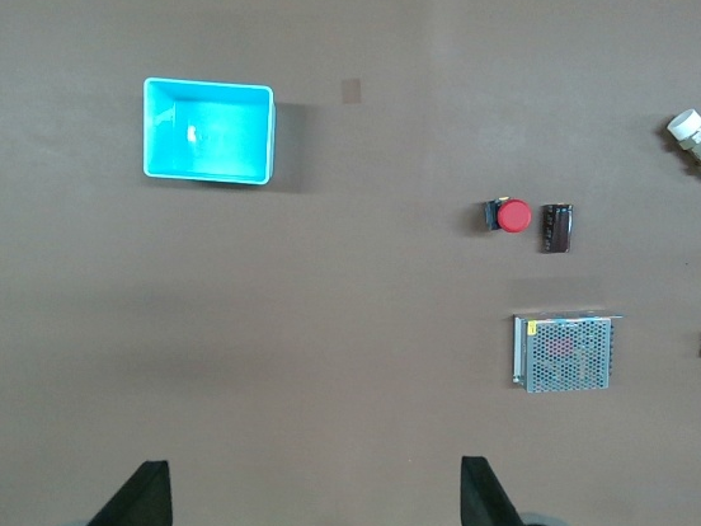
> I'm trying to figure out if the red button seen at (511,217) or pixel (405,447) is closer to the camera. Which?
red button seen at (511,217)
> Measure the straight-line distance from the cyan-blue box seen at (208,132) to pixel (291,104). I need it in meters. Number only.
0.110
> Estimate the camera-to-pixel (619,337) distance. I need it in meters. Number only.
0.665
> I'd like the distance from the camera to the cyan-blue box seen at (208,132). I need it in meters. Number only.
0.624
